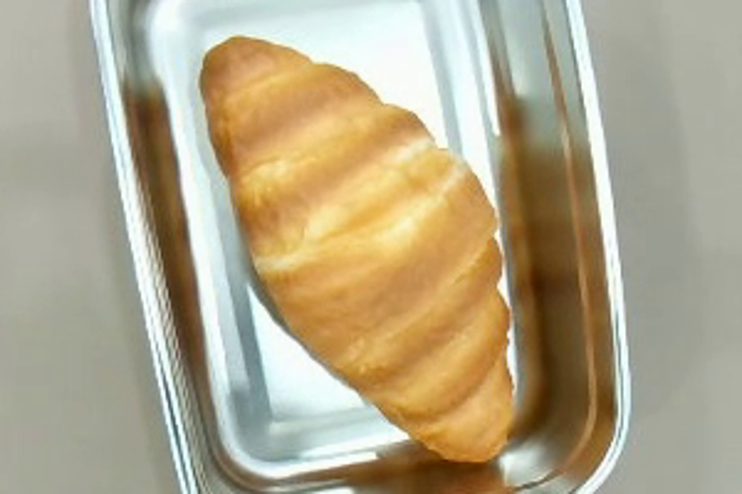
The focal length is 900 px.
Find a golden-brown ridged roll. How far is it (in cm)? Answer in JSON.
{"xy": [367, 223], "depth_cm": 24.9}
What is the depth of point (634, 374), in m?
0.298
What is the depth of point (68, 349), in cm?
28.8
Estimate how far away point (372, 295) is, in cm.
25.2
